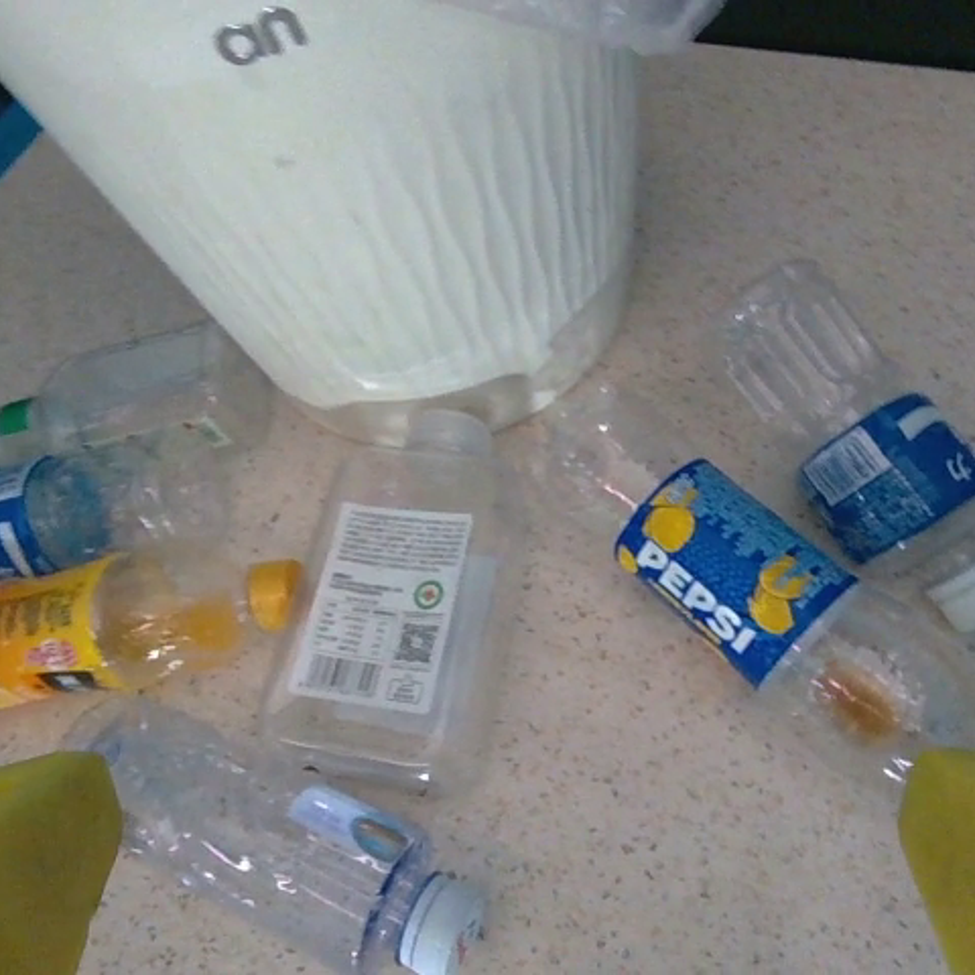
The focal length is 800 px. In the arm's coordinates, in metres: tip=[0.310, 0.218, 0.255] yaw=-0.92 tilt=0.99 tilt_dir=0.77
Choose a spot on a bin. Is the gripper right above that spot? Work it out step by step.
Bin: at (388, 183)
Spot straight below the gripper: (625, 900)
Gap right in the picture ≈ -0.048 m
Gap up in the picture ≈ 0.198 m
Picture right, in the arm's axes = (cos(yaw), sin(yaw)) = (cos(-0.92), sin(-0.92)) = (0.606, -0.796)
Picture up, in the arm's axes = (-sin(yaw), cos(yaw)) = (0.796, 0.606)
Move = gap right × picture right + gap up × picture up = -0.048 × (0.606, -0.796) + 0.198 × (0.796, 0.606) = (0.129, 0.158) m
Goal = tip + move = (0.310, 0.218) + (0.129, 0.158) = (0.439, 0.376) m
Distance to move = √(0.129² + 0.158²) = 0.204 m
Lined up (within 0.02 m)? 0.204 ≥ 0.02, so no
